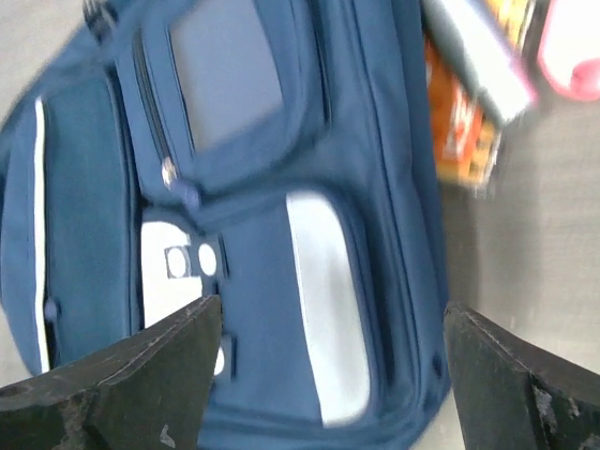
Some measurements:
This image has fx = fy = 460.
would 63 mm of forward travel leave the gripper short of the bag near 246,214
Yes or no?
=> yes
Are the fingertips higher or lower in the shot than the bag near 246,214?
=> lower
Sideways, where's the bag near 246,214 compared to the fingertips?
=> 47 mm to the left
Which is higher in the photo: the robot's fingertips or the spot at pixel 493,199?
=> the spot at pixel 493,199
